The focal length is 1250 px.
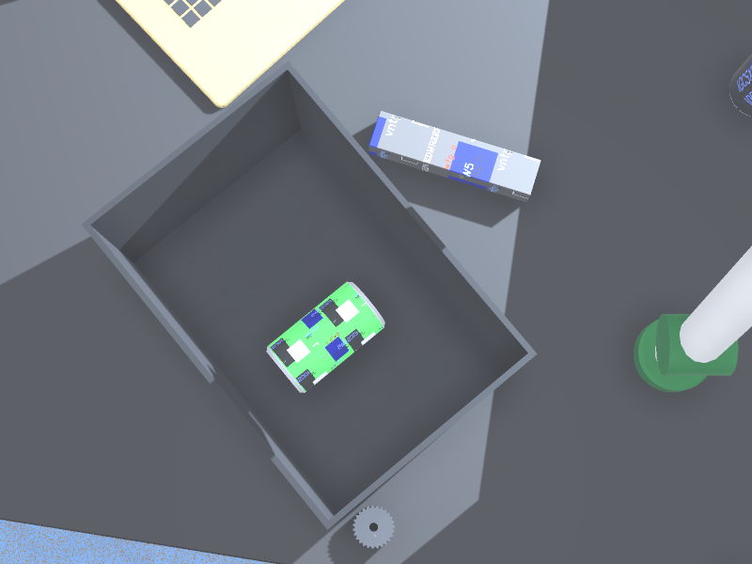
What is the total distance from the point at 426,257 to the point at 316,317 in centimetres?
14.1

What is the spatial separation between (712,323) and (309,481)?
0.48m

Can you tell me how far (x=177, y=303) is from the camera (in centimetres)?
142.4

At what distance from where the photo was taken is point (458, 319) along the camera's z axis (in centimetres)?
142.0

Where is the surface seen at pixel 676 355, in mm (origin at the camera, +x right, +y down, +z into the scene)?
(306, 75, 1268)

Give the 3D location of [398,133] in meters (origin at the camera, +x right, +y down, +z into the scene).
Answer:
(0.025, -0.169, 1.419)

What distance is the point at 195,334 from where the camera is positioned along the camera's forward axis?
141.8 centimetres

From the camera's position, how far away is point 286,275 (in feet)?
4.69

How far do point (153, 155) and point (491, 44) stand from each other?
418mm

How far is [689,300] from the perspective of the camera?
1.43 metres

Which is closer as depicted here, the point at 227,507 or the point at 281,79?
the point at 281,79

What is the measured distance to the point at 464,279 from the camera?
1213mm

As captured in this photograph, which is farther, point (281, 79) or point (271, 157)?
point (271, 157)

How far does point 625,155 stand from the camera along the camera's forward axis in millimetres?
1452

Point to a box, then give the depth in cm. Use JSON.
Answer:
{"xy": [454, 156], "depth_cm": 141.5}

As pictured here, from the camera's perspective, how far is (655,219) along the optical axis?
144.1 cm

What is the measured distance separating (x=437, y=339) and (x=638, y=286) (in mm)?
239

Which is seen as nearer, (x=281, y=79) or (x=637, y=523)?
(x=281, y=79)

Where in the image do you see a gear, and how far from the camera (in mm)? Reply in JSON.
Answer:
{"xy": [378, 534], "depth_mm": 1364}
